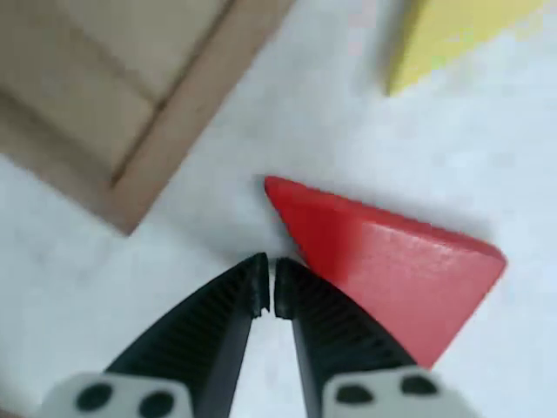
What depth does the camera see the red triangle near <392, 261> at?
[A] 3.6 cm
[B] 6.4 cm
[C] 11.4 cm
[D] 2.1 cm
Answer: [C] 11.4 cm
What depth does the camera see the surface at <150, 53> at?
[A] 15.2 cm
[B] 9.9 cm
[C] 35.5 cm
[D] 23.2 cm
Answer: [B] 9.9 cm
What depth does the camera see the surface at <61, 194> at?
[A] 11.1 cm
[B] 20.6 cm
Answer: [A] 11.1 cm
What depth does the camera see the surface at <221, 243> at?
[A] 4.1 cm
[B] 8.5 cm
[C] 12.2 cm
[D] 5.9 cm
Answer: [C] 12.2 cm
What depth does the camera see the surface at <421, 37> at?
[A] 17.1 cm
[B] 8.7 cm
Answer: [B] 8.7 cm
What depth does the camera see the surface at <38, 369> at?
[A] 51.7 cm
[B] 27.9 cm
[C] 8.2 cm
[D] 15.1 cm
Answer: [D] 15.1 cm
